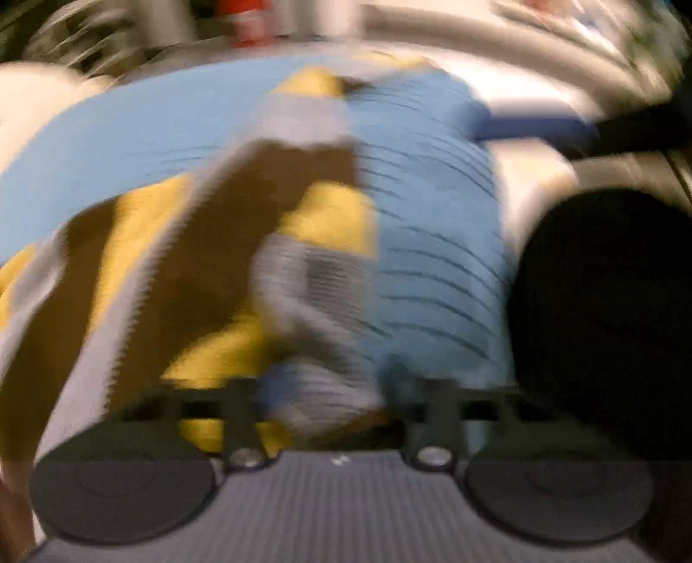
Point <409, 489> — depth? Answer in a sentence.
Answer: That's 52 millimetres.
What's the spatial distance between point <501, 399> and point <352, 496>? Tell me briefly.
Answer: Close to 51 millimetres.
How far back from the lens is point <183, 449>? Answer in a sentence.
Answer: Point <183, 449> sits about 59 millimetres away.
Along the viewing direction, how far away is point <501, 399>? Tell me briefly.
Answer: Somewhere near 79 millimetres.
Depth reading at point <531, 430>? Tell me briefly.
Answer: Approximately 64 millimetres.
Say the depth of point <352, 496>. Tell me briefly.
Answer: Roughly 51 millimetres.
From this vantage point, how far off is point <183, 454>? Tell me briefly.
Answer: Roughly 58 millimetres from the viewpoint.
